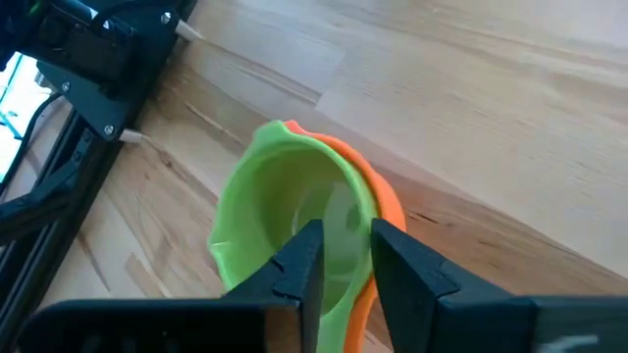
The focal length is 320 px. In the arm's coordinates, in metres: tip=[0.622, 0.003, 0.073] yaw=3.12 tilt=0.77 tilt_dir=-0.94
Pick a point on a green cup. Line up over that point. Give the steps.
Green cup: pixel (286, 226)
Spot straight below the gripper: (407, 238)
Offset right in the picture: about -0.054 m
Offset up in the picture: about 0.007 m
Picture right, in the arm's axes = (cos(yaw), sin(yaw)) = (cos(3.12), sin(3.12)) = (-1.000, 0.022)
Picture up, in the arm's axes = (-sin(yaw), cos(yaw)) = (-0.022, -1.000)
Move = offset right * picture right + offset up * picture up = -0.054 * (-1.000, 0.022) + 0.007 * (-0.022, -1.000) = (0.054, -0.008) m
Goal = tip + move = (0.622, 0.003) + (0.054, -0.008) = (0.676, -0.005) m
Length of the move = sqrt(0.054^2 + (-0.008)^2) = 0.055 m
Lined up to begin with (within 0.02 m)? 0.055 >= 0.02, so no
